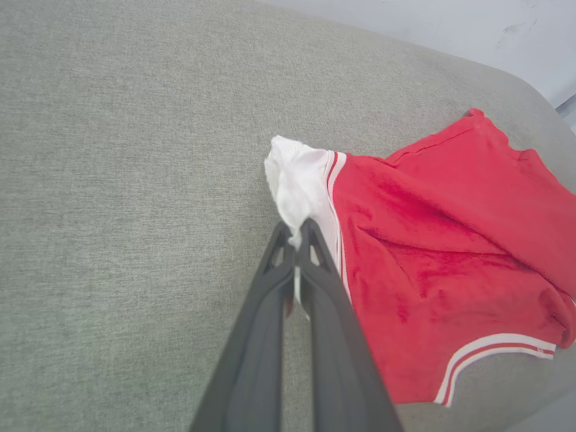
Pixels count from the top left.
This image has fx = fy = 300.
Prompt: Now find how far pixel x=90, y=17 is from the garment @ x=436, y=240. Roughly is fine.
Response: roughly 36 centimeters

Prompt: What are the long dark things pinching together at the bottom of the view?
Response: They are the fingers of the gripper.

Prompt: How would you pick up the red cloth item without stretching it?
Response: Hold it gently at two spots along an edge and lift it slowly so the fabric hangs freely.

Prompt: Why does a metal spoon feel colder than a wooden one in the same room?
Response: Metal conducts heat away from your hand faster than wood does.

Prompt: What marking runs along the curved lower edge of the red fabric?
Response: White stripes

